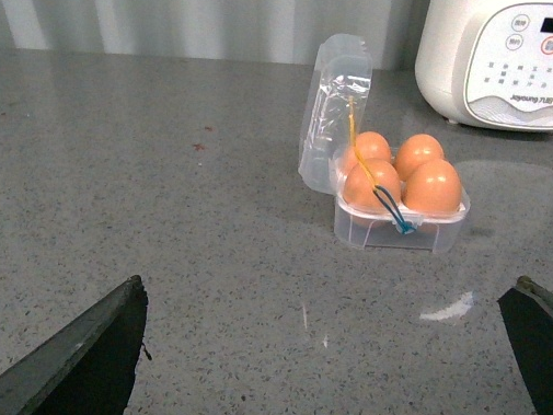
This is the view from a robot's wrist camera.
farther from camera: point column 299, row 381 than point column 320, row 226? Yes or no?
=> no
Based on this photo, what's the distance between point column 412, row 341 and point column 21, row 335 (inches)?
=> 8.9in
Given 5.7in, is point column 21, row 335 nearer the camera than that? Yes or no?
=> no
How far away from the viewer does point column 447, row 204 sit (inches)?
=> 12.2in
